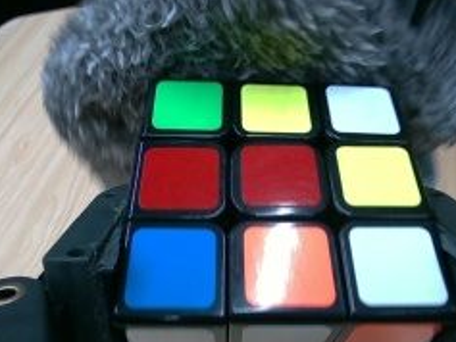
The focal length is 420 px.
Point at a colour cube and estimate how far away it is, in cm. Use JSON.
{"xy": [283, 294], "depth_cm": 7.7}
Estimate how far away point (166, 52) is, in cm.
10.1
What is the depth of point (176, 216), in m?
0.09
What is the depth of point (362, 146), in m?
0.09
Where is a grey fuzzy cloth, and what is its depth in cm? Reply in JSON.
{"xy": [306, 37], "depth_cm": 9.5}
